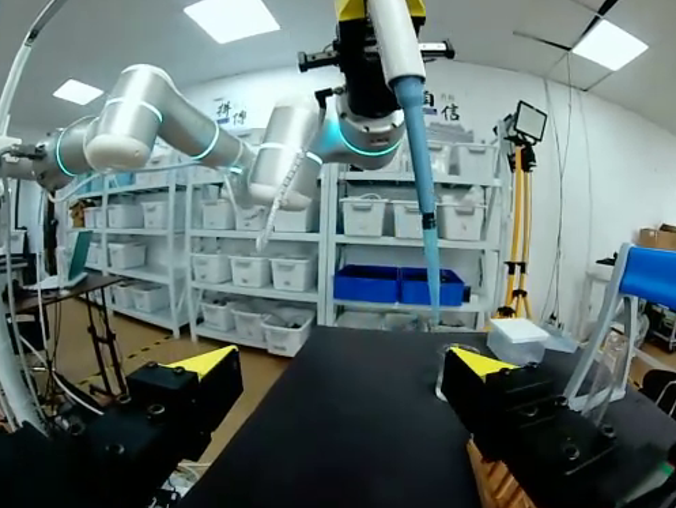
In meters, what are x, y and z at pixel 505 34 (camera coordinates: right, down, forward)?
(1.330, -1.752, 1.491)

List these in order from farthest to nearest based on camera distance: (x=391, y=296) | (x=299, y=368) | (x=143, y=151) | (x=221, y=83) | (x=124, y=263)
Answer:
(x=221, y=83) > (x=124, y=263) > (x=391, y=296) > (x=299, y=368) > (x=143, y=151)

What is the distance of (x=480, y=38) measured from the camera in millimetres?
1645

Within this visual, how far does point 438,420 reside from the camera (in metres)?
0.35

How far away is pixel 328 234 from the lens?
1.89 m

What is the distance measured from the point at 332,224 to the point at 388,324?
2.838 ft

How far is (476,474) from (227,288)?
2129 mm

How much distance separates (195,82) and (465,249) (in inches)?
131.60

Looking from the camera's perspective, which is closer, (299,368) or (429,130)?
(299,368)

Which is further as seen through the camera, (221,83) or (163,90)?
(221,83)

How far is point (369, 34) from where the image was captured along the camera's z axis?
0.18 metres

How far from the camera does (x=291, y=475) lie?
9.81 inches

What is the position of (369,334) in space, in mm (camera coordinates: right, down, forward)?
(79, 204, 709)

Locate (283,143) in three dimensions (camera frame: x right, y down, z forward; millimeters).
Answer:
(-81, -162, 396)

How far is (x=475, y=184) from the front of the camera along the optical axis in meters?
1.67

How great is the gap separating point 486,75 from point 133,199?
4014 millimetres

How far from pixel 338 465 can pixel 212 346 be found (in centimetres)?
219.1

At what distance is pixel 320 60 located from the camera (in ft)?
0.72

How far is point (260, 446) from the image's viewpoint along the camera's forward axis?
29.6 centimetres

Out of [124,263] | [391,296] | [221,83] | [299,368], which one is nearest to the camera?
[299,368]

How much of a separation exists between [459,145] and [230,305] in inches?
82.22

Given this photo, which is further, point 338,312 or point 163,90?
point 338,312

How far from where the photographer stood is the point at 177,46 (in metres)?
1.83
